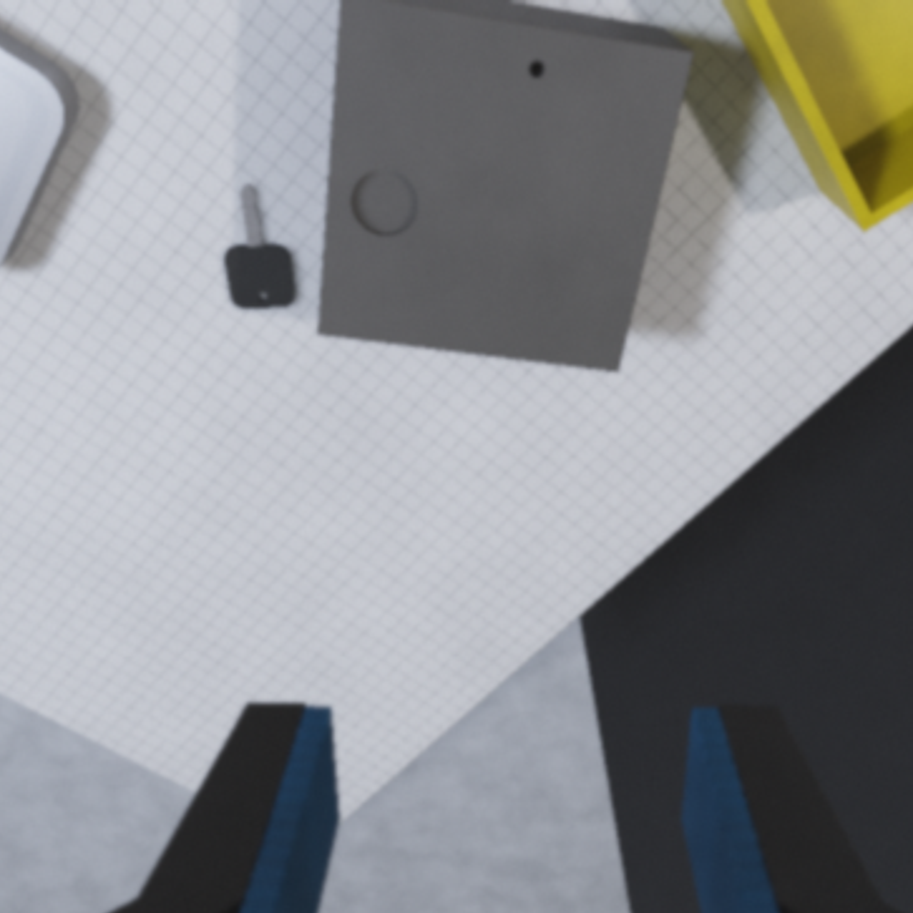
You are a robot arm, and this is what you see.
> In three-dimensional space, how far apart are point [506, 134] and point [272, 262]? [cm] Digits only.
13
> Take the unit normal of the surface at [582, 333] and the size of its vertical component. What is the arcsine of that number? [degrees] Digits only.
90
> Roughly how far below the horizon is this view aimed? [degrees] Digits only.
60
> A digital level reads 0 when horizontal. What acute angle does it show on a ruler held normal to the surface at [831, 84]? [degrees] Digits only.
90
